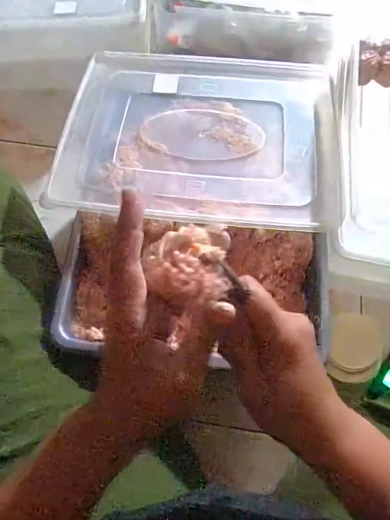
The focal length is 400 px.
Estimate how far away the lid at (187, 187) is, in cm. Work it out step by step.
Endpoints: (64, 126), (335, 148)
True size ≈ 36.4 cm
Size in pixels = √((335 - 64)² + (148 - 126)²) = 272 px
Depth = focal length · true size / size in pixels = 400 · 36.4 / 272 = 53.5 cm
